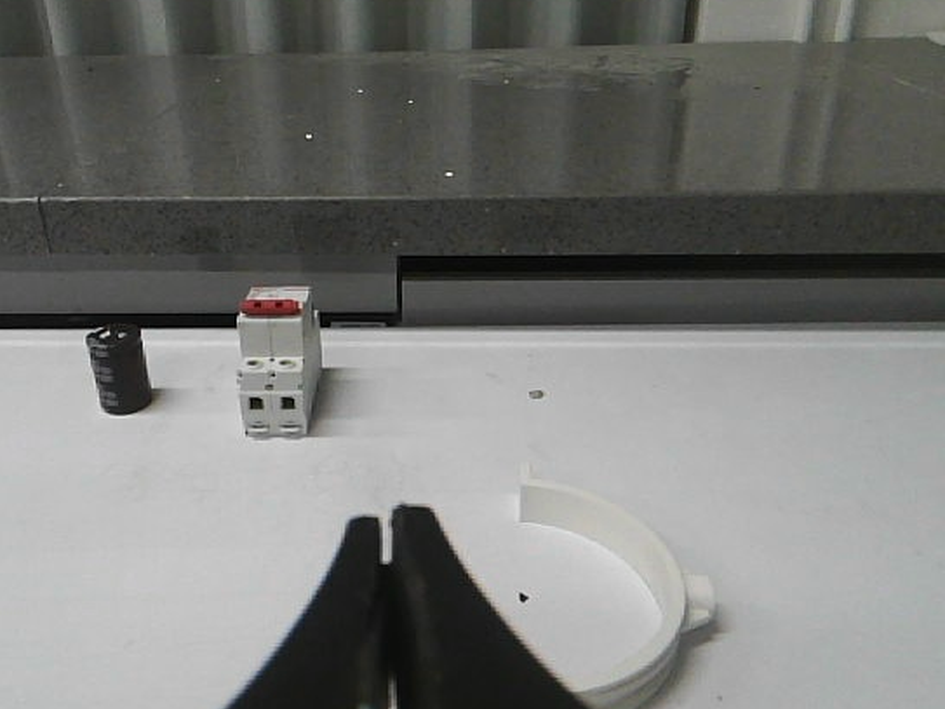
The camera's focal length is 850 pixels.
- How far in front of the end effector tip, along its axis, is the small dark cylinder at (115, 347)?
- 35.3 cm.
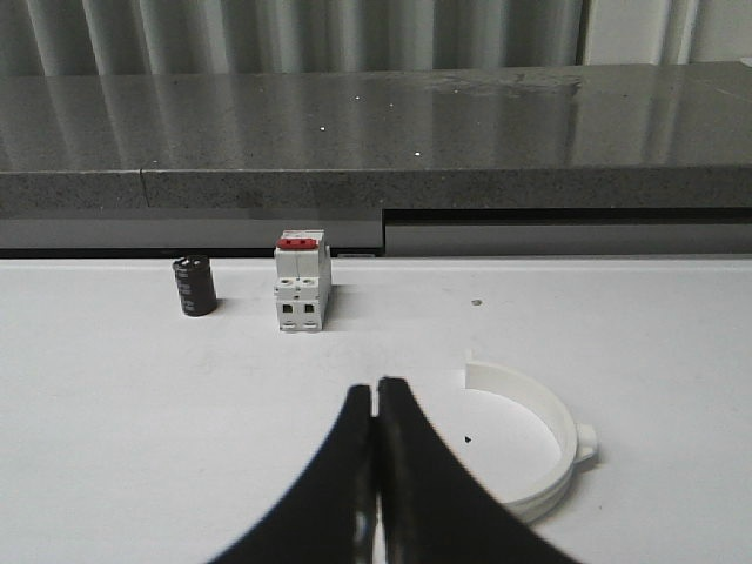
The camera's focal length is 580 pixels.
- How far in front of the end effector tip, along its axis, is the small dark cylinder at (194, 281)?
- 35.3 cm.
